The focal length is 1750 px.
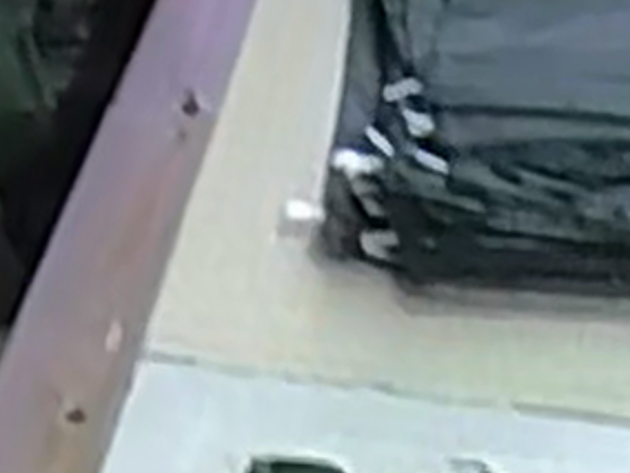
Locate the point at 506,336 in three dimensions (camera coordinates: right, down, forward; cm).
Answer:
(7.7, 4.0, 70.1)

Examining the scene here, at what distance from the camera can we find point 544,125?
2.380 ft

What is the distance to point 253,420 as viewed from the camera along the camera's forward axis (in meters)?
0.648

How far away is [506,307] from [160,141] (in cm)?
18.1

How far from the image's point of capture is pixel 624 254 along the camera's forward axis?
700 mm

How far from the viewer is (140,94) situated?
0.792 m

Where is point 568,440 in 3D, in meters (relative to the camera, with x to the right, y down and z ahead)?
(0.096, 0.077, 0.654)

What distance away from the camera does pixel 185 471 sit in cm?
61.9

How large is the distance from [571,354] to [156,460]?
17.5 centimetres

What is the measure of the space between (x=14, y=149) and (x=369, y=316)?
0.676 m

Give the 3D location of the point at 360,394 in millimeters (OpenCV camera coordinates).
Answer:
(17, 60, 665)

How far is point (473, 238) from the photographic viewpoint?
2.310 feet

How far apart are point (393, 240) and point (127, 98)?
0.490ft

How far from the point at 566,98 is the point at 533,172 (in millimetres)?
55

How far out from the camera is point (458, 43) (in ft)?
2.743

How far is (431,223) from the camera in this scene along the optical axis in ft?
2.315

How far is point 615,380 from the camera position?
681mm
